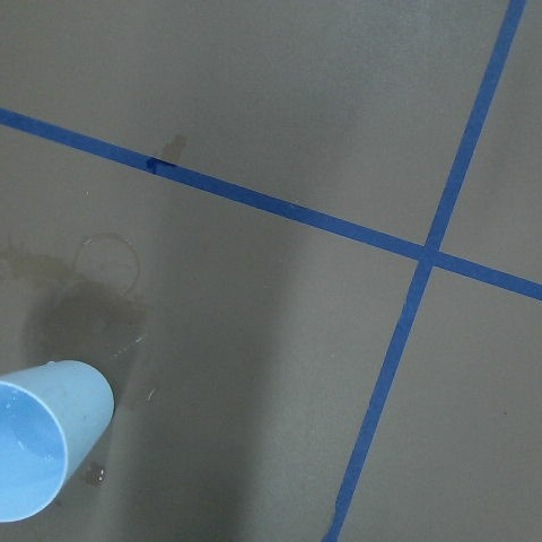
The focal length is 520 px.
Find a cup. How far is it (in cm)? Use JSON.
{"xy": [27, 447], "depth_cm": 33.2}
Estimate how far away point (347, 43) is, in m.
0.329
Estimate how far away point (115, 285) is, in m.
0.346
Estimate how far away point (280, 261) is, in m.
0.343
